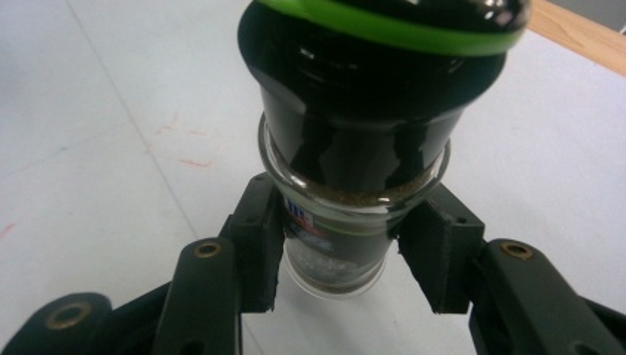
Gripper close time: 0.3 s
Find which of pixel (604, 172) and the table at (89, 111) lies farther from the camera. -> The table at (89, 111) is the more distant one.
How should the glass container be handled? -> Grip it gently but firmly around the body and keep it upright, since glass can break.
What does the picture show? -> A black gripper is around a glass spice jar with a black and green top, above a white surface with faint lines and reddish marks.
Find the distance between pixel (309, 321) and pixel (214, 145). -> Somewhere around 0.115 meters.
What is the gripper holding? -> A glass spice jar
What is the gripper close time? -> 0.3 s
